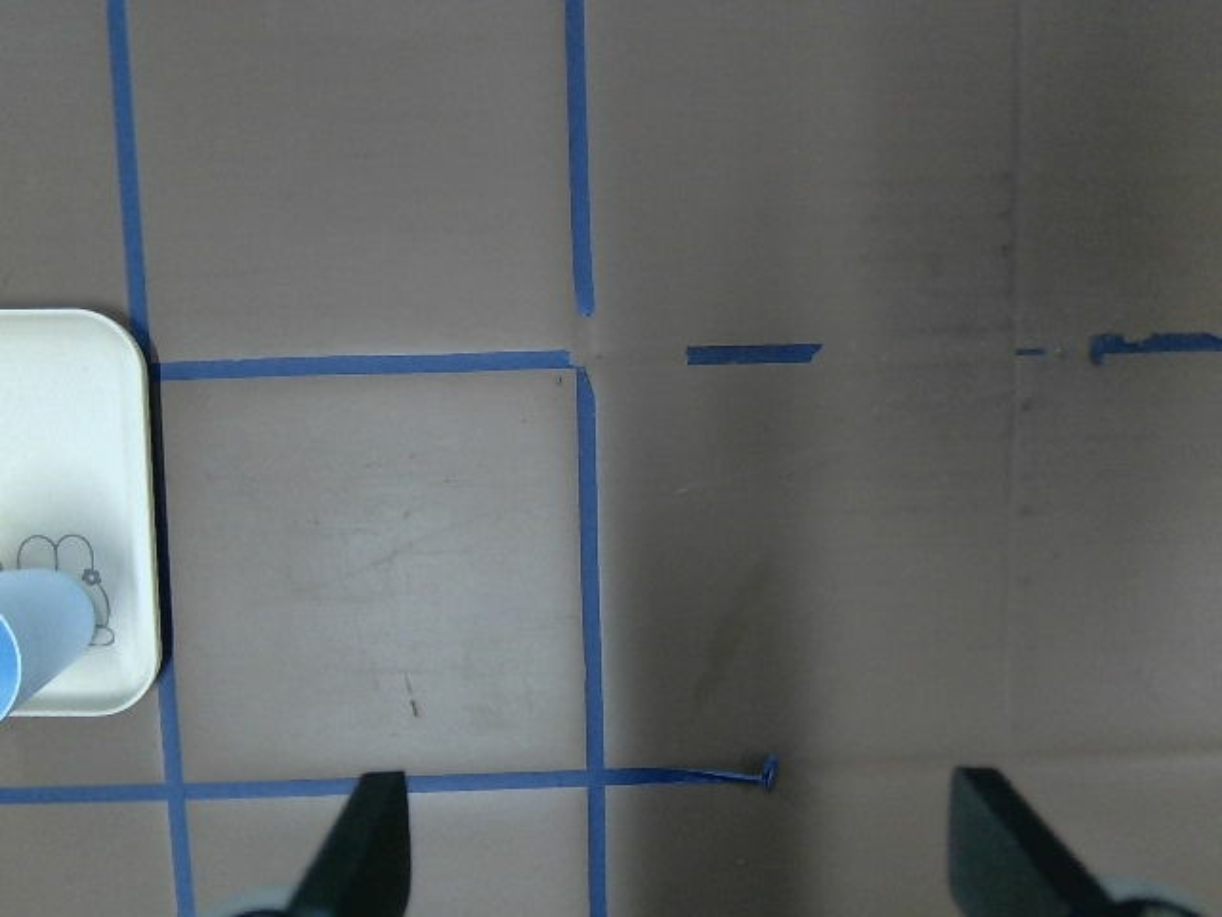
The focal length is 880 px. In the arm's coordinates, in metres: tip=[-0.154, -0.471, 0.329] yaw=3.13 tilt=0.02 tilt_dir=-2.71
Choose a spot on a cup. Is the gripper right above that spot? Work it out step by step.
Cup: pixel (44, 602)
Spot straight below the gripper: (629, 506)
Error right in the image: about -0.300 m
Error up in the image: about -0.038 m
Image right, in the arm's axes = (cos(yaw), sin(yaw)) = (cos(3.13), sin(3.13)) = (-1.000, 0.012)
Image up, in the arm's axes = (-sin(yaw), cos(yaw)) = (-0.012, -1.000)
Move = error right * image right + error up * image up = -0.300 * (-1.000, 0.012) + (-0.038) * (-0.012, -1.000) = (0.300, 0.034) m
Goal = tip + move = (-0.154, -0.471) + (0.300, 0.034) = (0.146, -0.437) m
Distance to move = sqrt(0.300^2 + 0.034^2) = 0.302 m
Lined up (within 0.02 m)? 0.302 >= 0.02, so no
